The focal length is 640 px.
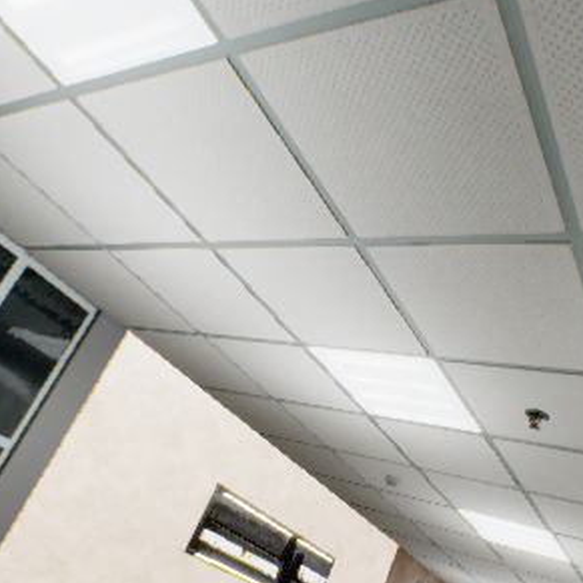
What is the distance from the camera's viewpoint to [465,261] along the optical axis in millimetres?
2767

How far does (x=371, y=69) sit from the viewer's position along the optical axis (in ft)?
7.17

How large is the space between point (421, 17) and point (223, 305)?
2635 millimetres

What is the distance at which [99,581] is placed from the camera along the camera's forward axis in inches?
213

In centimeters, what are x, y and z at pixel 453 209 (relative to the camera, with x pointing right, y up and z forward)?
(64, 30, 254)

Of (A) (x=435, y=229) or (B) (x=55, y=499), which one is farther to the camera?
(B) (x=55, y=499)

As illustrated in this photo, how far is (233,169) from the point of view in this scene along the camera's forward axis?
2.99 m

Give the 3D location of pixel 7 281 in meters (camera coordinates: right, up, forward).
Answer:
(-2.05, 0.03, 4.96)

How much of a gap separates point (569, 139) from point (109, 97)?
190cm

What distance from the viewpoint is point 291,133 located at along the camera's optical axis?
2.61m

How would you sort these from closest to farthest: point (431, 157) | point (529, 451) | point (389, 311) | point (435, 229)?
point (431, 157) < point (435, 229) < point (389, 311) < point (529, 451)

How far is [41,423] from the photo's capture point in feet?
16.5

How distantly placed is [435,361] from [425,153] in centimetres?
163

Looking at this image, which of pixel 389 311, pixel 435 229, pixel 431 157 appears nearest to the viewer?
pixel 431 157

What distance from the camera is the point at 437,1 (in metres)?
1.90

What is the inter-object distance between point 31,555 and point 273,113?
414 cm

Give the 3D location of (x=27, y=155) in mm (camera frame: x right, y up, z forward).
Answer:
(-1391, 687, 3741)

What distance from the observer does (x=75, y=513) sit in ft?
17.2

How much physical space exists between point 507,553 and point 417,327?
15.5 feet

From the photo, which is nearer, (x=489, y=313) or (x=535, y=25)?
(x=535, y=25)

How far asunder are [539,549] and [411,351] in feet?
12.6

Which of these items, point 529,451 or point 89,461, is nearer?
point 529,451

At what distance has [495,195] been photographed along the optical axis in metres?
2.37
